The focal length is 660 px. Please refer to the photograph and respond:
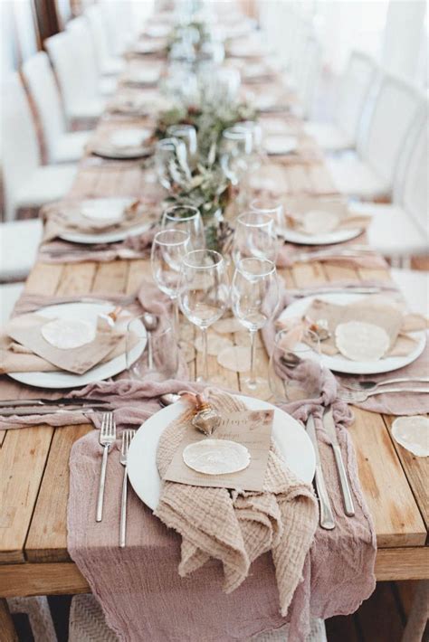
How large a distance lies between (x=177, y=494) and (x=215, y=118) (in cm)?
171

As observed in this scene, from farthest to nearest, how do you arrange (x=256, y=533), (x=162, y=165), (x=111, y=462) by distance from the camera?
(x=162, y=165) > (x=111, y=462) > (x=256, y=533)

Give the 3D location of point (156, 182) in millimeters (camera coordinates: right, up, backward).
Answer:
(-202, 480, -2295)

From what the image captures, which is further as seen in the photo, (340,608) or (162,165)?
(162,165)

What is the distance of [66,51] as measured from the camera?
4.13 metres

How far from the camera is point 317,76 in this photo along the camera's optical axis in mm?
4062

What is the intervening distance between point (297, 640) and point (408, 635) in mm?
436

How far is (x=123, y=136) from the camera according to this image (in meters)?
2.70

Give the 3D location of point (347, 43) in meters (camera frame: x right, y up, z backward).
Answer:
(1.36, 2.83, -6.78)

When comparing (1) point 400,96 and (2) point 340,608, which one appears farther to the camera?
(1) point 400,96

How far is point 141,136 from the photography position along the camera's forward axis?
8.92ft

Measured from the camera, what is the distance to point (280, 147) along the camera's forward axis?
258 centimetres

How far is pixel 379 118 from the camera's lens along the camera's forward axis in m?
3.01

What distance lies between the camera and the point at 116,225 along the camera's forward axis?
1895 millimetres

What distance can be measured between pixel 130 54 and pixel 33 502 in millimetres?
3911

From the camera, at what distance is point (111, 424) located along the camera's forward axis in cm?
115

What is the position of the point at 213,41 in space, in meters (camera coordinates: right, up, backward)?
(-0.01, 1.64, -3.88)

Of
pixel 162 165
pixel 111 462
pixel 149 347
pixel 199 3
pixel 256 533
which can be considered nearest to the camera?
pixel 256 533

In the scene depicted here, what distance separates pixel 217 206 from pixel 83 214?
1.63 feet

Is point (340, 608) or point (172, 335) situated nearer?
point (340, 608)

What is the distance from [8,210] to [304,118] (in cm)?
202

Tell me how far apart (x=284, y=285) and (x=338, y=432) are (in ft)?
1.83

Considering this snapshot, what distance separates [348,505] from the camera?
1.00 meters
